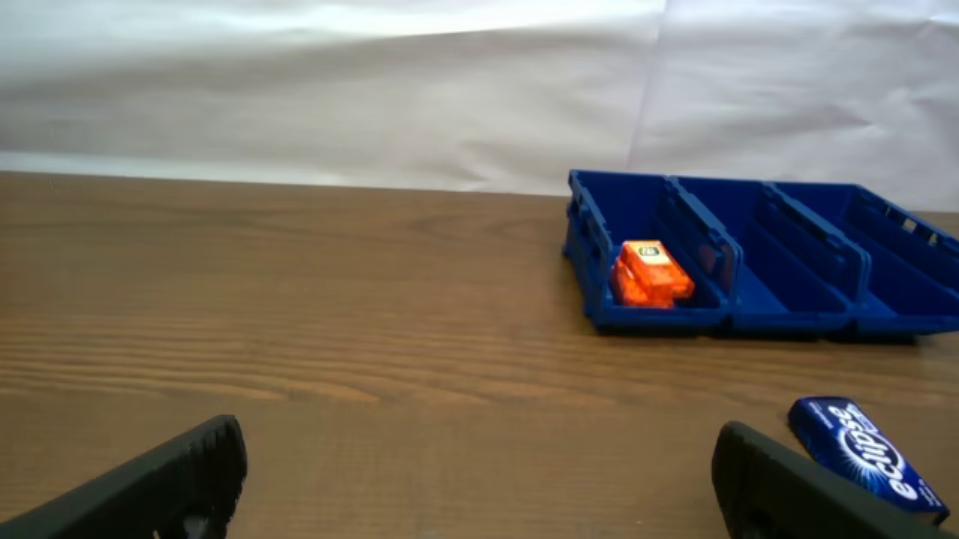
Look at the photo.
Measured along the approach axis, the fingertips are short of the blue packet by 15cm.
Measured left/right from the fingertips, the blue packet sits 21cm to the right.
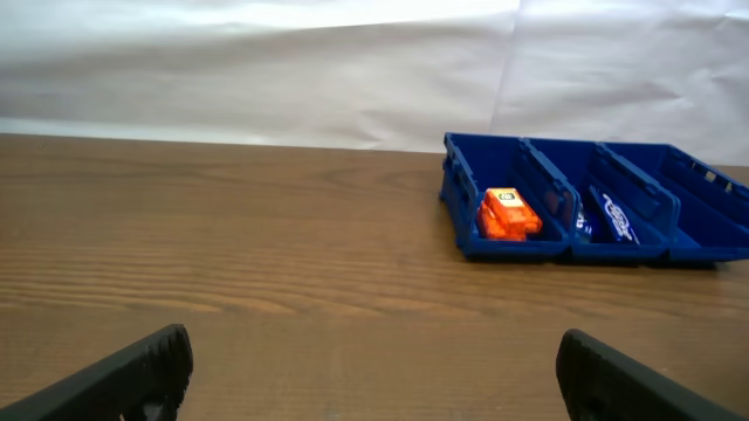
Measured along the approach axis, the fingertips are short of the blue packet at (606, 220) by 30cm.
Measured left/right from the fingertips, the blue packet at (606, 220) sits 23cm to the right.
